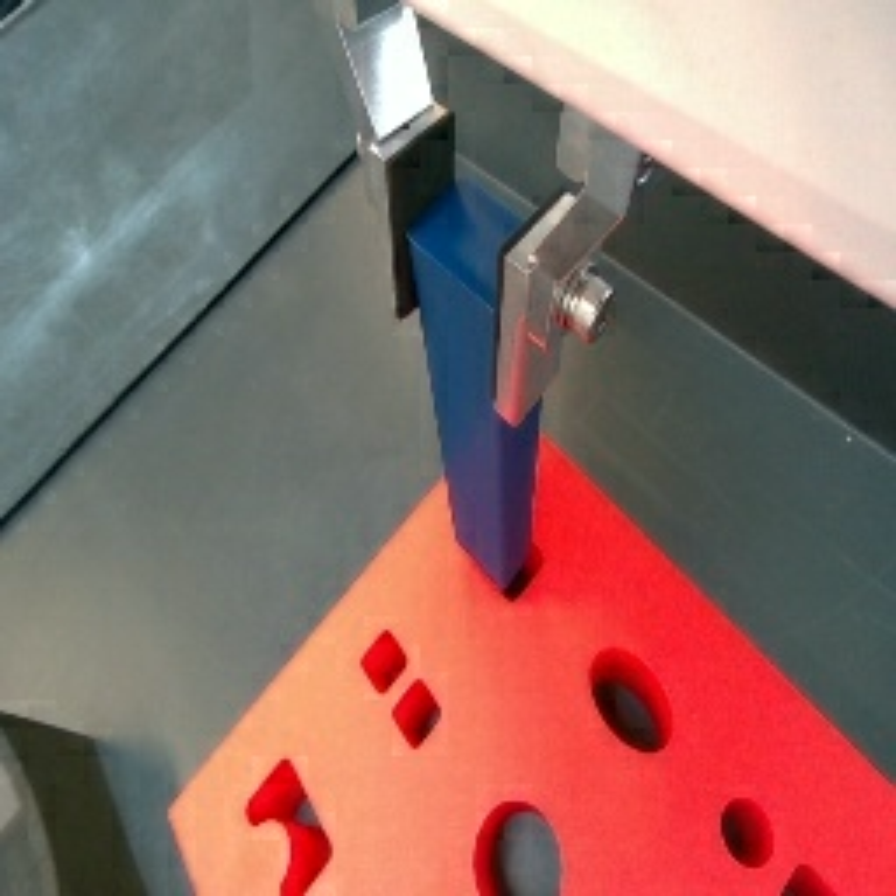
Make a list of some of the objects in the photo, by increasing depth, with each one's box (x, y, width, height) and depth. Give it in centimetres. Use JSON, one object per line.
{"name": "gray metal object", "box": [497, 108, 143, 319], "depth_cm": 10.6}
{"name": "gray metal object", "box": [318, 0, 137, 318], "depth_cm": 12.4}
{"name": "red board with holes", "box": [172, 444, 724, 452], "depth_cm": 27.1}
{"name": "gray metal object", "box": [0, 710, 147, 186], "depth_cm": 27.6}
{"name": "gray metal object", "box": [0, 0, 350, 518], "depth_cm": 44.1}

